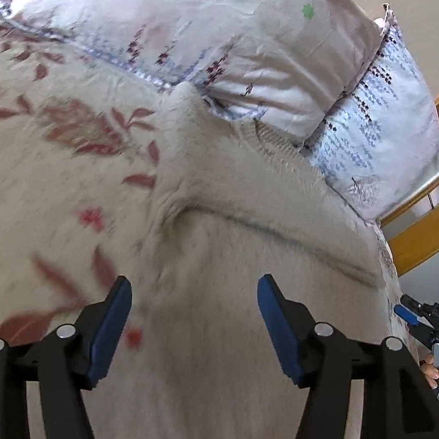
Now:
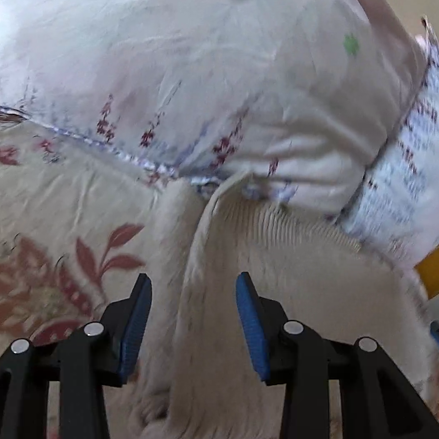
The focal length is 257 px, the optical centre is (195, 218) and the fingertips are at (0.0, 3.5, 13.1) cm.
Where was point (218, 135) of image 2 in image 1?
[211, 59]
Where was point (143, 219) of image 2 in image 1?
[154, 108]
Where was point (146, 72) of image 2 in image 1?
[170, 13]
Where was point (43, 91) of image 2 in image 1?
[95, 17]
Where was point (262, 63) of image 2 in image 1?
[244, 16]
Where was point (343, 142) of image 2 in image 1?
[304, 82]
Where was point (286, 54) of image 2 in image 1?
[260, 12]
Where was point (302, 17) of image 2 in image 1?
out of view
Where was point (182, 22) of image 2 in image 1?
out of view
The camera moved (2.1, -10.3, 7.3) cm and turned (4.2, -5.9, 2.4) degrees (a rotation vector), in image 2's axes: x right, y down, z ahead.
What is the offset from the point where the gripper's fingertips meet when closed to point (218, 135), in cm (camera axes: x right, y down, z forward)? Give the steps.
Match in image 1: (211, 59)
Lens distortion: too large to triangulate
Estimated depth ≈ 20.2 cm
Right of the camera ≈ 1.9 cm
Down from the camera ≈ -6.8 cm
Offset = (right, down, depth) − fingertips = (1.9, -6.8, 20.2) − (0.0, 3.5, 13.1) = (1.9, -10.3, 7.1) cm
Between the fingers? no
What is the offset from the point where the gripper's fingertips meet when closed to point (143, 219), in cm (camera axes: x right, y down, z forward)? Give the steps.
Match in image 1: (154, 108)
Lens distortion: too large to triangulate
Estimated depth ≈ 20.7 cm
Right of the camera = (x − centre x) × depth ÷ focal length = (143 − 195) × 20.7 ÷ 257 = -4.2 cm
Down from the camera = (y − centre y) × depth ÷ focal length = (219 − 218) × 20.7 ÷ 257 = 0.1 cm
Offset = (right, down, depth) − fingertips = (-4.2, 0.1, 20.7) − (0.0, 3.5, 13.1) = (-4.2, -3.4, 7.6) cm
Between the fingers? no
